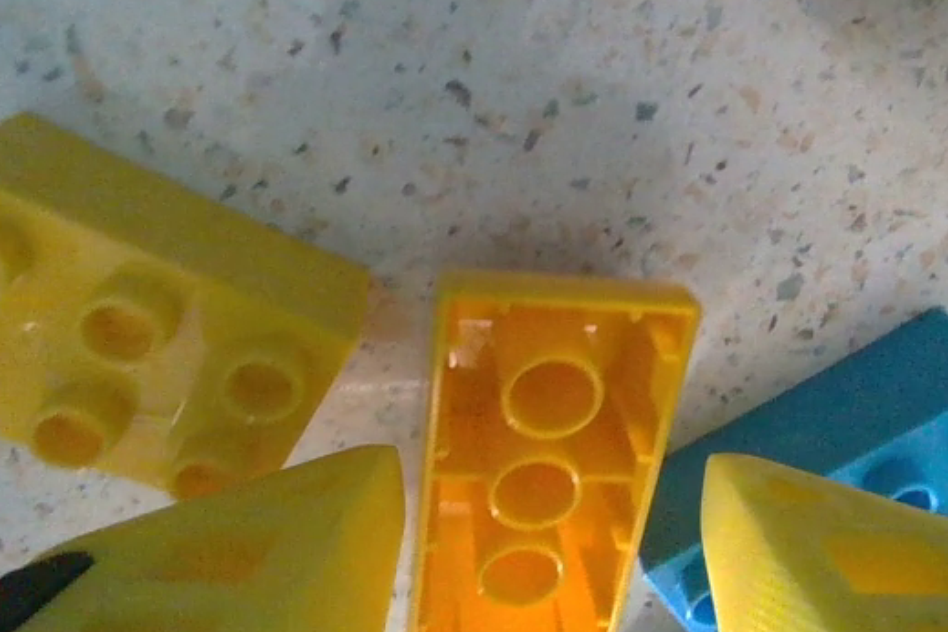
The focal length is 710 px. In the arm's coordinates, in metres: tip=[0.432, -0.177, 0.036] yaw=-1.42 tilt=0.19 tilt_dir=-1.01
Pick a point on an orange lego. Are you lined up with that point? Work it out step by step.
Orange lego: pixel (543, 475)
Where the gripper would land: (549, 478)
Offset right in the picture: about 0.000 m
Offset up in the picture: about -0.002 m
Picture right, in the arm's axes = (cos(yaw), sin(yaw)) = (cos(-1.42), sin(-1.42)) = (0.150, -0.989)
Picture up, in the arm's axes = (-sin(yaw), cos(yaw)) = (0.989, 0.150)
Move = offset right * picture right + offset up * picture up = 0.000 * (0.150, -0.989) + (-0.002) * (0.989, 0.150) = (-0.002, 0.000) m
New position = tip + move = (0.432, -0.177) + (-0.002, 0.000) = (0.430, -0.177) m
Length of the move = sqrt((-0.002)^2 + 0.000^2) = 0.002 m
Lined up (within 0.02 m)? 0.002 < 0.02, so yes
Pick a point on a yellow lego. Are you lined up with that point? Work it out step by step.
Yellow lego: pixel (132, 320)
Where the gripper would land: (549, 478)
Offset right in the picture: about -0.048 m
Offset up in the picture: about 0.026 m
Picture right, in the arm's axes = (cos(yaw), sin(yaw)) = (cos(-1.42), sin(-1.42)) = (0.150, -0.989)
Picture up, in the arm's axes = (-sin(yaw), cos(yaw)) = (0.989, 0.150)
Move = offset right * picture right + offset up * picture up = -0.048 * (0.150, -0.989) + 0.026 * (0.989, 0.150) = (0.019, 0.051) m
New position = tip + move = (0.432, -0.177) + (0.019, 0.051) = (0.451, -0.126) m
Length of the move = sqrt(0.019^2 + 0.051^2) = 0.054 m
Lined up (within 0.02 m)? 0.054 >= 0.02, so no
